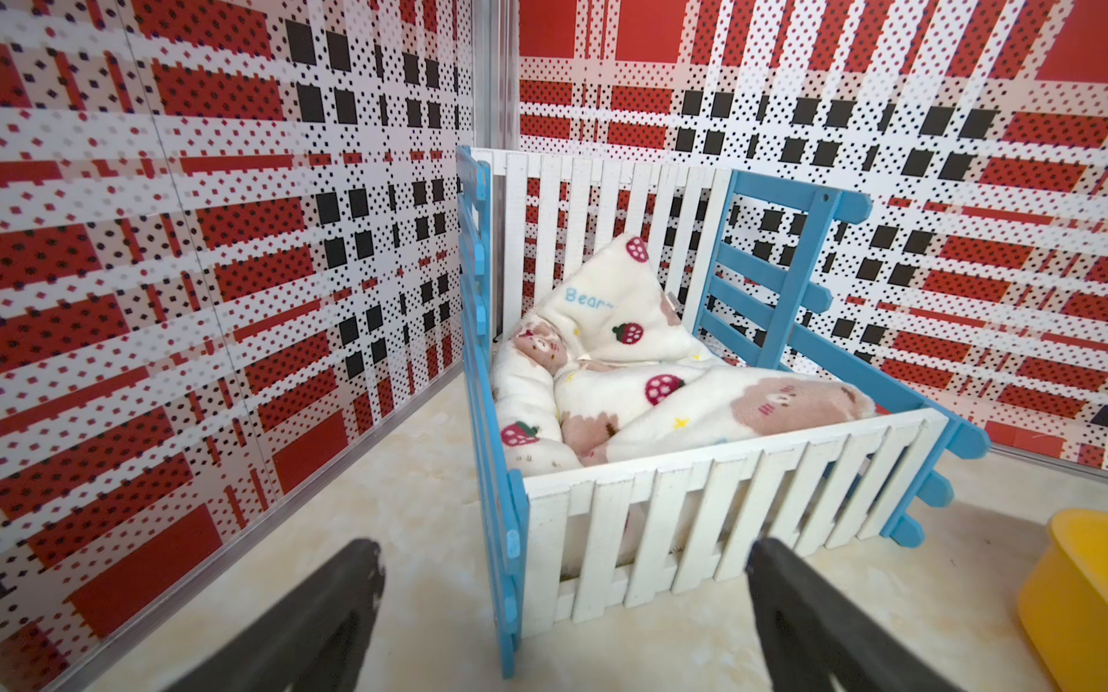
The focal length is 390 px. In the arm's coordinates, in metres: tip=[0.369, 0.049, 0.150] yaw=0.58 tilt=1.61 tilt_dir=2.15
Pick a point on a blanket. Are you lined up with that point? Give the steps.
Blanket: pixel (629, 371)
Where the gripper would land if lowered straight down: below the image
Offset right in the image: about 0.065 m
Offset up in the image: about 0.219 m
Image right, in the arm's axes = (cos(yaw), sin(yaw)) = (cos(0.58), sin(0.58)) = (0.836, 0.548)
Image up, in the arm's axes = (-sin(yaw), cos(yaw)) = (-0.548, 0.836)
Move = offset right * image right + offset up * image up = 0.065 * (0.836, 0.548) + 0.219 * (-0.548, 0.836) = (-0.066, 0.219) m
Goal = tip + move = (0.369, 0.049) + (-0.066, 0.219) = (0.303, 0.268) m
Distance to move = sqrt((-0.066)^2 + 0.219^2) = 0.229 m
Lined up (within 0.02 m)? 0.229 >= 0.02, so no
